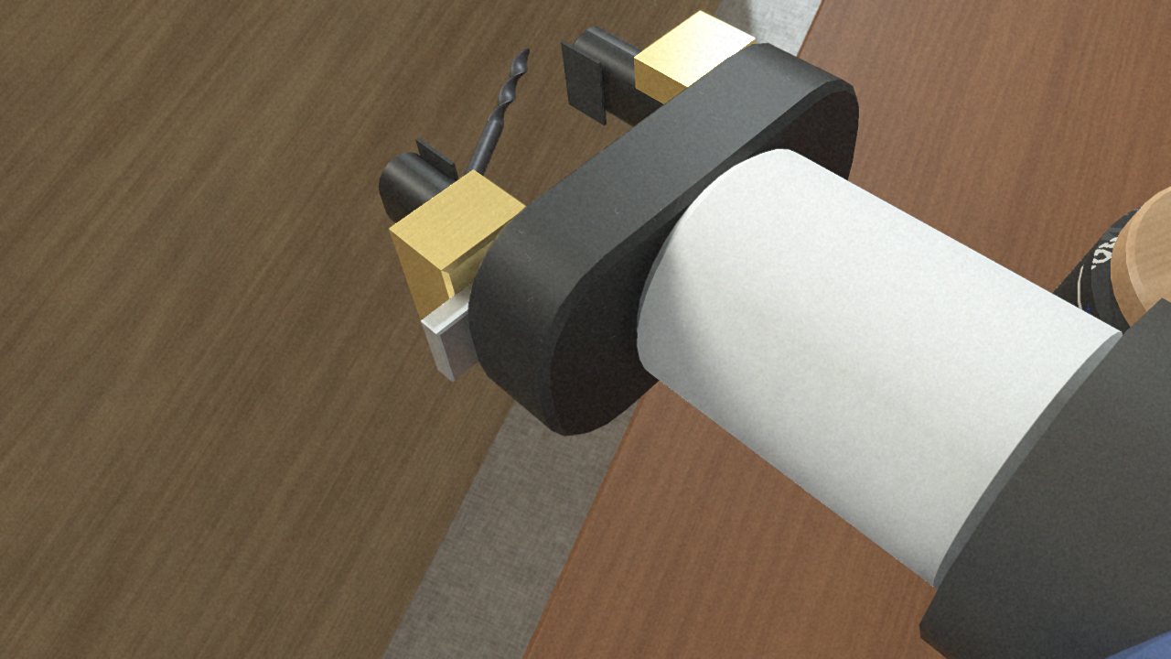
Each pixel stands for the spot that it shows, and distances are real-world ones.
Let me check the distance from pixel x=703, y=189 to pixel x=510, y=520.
112 centimetres

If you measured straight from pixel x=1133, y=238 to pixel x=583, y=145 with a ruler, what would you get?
88 centimetres

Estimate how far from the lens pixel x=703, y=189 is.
20 centimetres

